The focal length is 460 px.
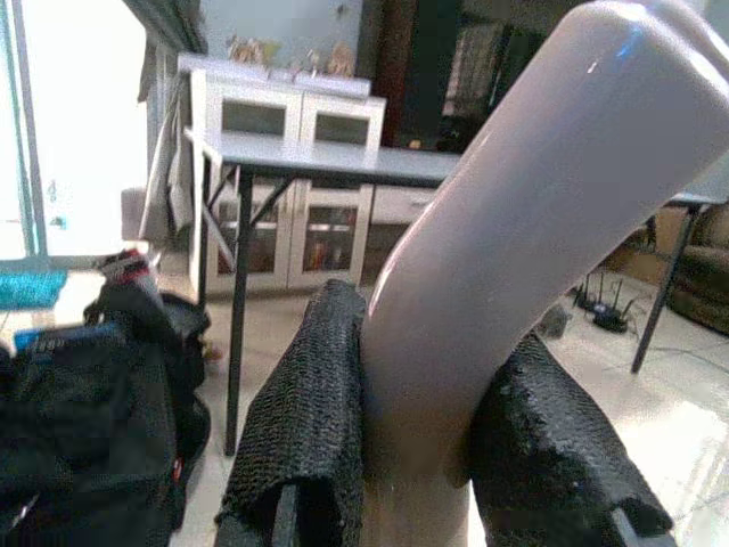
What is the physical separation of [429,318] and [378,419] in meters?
0.018

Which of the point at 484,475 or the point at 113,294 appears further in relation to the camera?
the point at 113,294

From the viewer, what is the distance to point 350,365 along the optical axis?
0.063m

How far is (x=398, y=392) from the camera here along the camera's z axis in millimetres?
67

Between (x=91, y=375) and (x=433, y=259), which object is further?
(x=91, y=375)

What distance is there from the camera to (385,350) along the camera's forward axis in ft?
0.220

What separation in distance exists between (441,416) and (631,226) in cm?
3.7

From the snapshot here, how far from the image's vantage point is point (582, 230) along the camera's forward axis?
0.060 m

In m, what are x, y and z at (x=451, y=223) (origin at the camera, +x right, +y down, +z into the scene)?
(0.012, -0.006, 0.063)

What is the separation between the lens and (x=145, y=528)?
0.783m

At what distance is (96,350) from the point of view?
37.65 inches

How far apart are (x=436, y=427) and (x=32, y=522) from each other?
80.8cm

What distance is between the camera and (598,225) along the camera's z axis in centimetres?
6.0

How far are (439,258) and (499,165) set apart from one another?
0.014 m

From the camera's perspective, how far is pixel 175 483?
88.5cm

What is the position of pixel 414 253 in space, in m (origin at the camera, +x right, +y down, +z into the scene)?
(0.007, -0.002, 0.065)

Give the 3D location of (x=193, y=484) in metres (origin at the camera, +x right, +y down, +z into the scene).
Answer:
(-0.361, 0.462, 0.972)

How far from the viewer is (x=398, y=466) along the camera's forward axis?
2.87 inches

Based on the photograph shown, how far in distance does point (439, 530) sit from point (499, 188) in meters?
0.057

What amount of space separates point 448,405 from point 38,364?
1017 mm
